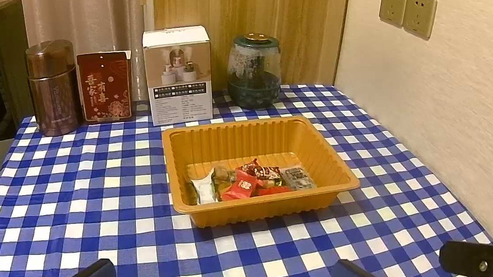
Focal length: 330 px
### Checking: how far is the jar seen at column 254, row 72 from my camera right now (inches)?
Roughly 27.5 in

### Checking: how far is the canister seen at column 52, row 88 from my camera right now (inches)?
Roughly 23.5 in

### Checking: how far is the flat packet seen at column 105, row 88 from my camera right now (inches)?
Roughly 25.6 in

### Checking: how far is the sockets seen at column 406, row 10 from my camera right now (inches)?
Roughly 22.1 in

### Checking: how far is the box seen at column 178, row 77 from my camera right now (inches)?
Roughly 25.3 in

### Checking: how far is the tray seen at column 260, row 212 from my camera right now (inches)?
Roughly 18.6 in

